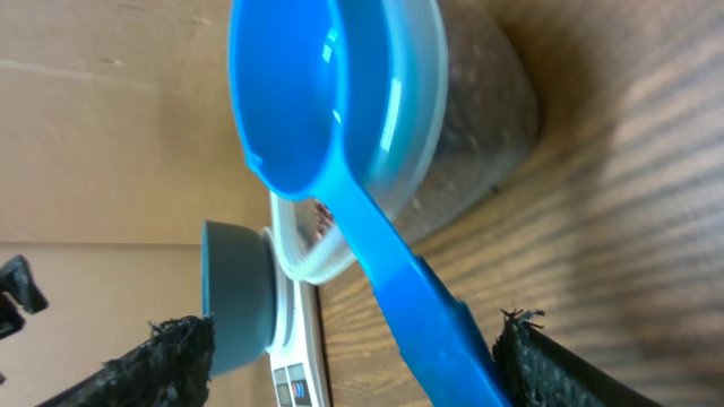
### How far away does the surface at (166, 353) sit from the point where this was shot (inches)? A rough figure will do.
3 inches

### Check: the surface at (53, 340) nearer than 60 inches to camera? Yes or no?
yes

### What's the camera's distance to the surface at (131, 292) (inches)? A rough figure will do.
42 inches

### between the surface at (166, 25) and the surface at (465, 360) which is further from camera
the surface at (166, 25)

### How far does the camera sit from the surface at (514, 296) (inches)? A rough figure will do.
6 inches

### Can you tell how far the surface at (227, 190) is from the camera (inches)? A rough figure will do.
35 inches

